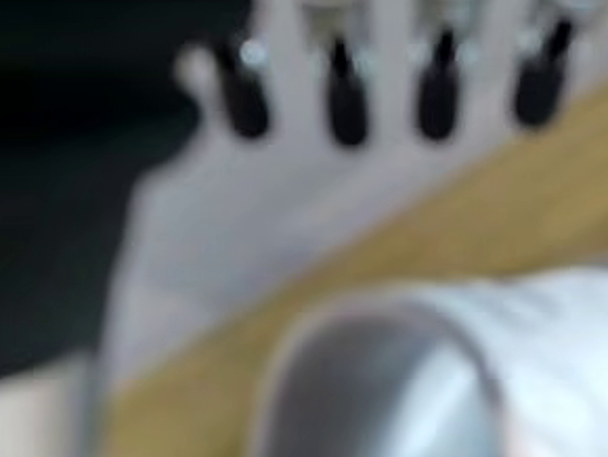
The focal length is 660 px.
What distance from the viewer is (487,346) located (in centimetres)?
8.3

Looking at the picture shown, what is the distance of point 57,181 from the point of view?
67 mm

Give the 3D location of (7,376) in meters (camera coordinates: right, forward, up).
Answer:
(-0.037, 0.092, -0.019)

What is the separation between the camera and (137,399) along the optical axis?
10.80 inches

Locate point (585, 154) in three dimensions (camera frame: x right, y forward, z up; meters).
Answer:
(0.104, 0.230, 0.028)

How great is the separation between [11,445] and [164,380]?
0.565 ft

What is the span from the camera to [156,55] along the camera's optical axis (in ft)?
0.210

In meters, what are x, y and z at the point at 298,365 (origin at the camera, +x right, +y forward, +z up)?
(-0.001, 0.165, -0.034)

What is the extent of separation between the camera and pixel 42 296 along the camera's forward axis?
0.084m

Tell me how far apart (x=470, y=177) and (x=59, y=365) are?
178 millimetres

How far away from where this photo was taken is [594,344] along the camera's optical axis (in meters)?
0.085

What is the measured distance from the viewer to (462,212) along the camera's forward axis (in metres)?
0.241

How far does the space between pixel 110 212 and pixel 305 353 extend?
0.094m

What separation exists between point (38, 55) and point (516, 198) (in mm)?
205

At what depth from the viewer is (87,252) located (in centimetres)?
8.3

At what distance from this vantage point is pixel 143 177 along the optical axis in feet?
0.253

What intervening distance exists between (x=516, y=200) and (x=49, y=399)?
18.3cm
